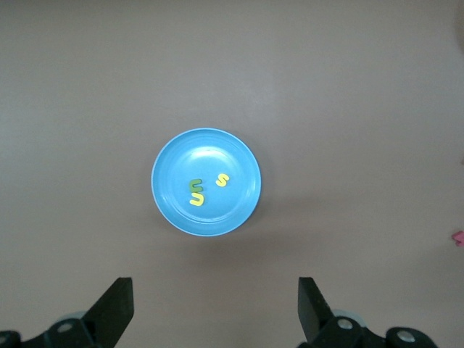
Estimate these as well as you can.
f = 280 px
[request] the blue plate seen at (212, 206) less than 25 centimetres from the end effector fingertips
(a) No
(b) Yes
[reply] a
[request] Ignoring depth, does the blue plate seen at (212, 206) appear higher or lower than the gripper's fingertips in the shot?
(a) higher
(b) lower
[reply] a
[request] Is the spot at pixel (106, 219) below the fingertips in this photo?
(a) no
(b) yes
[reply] a
